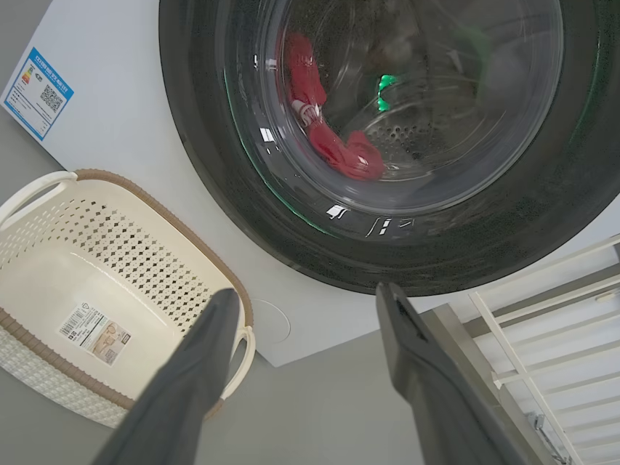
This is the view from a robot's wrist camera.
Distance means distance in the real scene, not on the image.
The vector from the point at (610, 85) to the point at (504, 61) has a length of 10.2 cm.
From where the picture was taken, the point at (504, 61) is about 36.4 cm away.
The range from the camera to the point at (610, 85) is 30.3 cm.
